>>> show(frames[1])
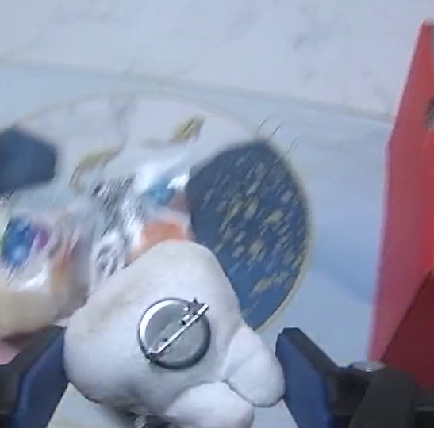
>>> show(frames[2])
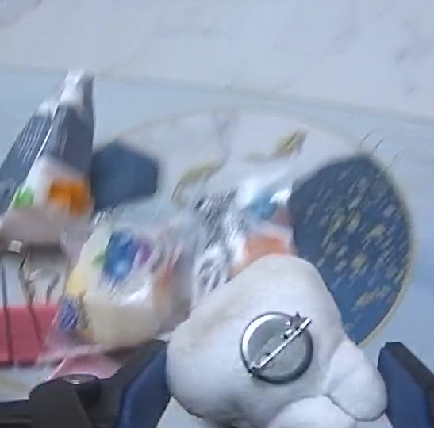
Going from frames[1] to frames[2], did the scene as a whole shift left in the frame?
no

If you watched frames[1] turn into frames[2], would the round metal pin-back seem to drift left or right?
right

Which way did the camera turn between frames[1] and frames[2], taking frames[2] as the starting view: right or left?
right

